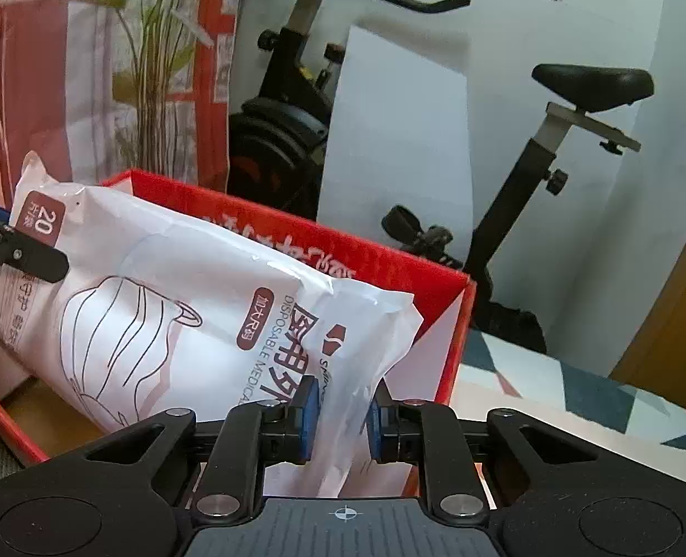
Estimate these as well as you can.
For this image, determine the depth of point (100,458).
approx. 0.067 meters
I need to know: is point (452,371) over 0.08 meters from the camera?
yep
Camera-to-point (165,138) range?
approx. 0.705 meters
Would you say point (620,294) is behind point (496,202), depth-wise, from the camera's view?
nope
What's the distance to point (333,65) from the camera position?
approx. 0.819 meters
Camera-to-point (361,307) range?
approx. 0.145 meters
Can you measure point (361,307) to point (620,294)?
approx. 0.763 meters
